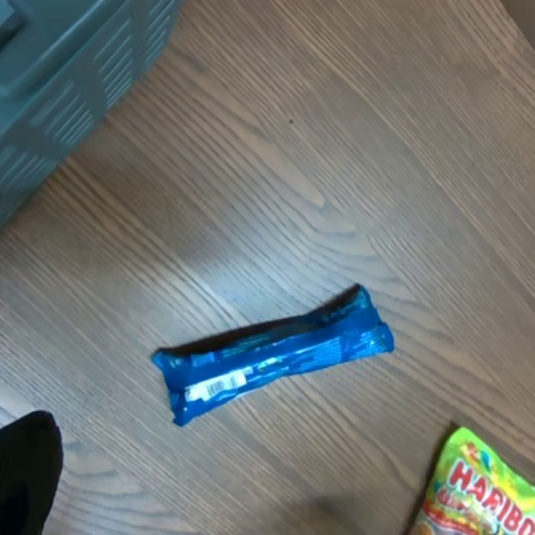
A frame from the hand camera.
[request] Left of the end effector or right of it, where's the blue wrapper at column 295, row 344?
[reply] left
[request] From the tips of the fingers, how far forward along the approach axis is the blue wrapper at column 295, row 344, in millimetres? Leave out the unit.
[reply] 257
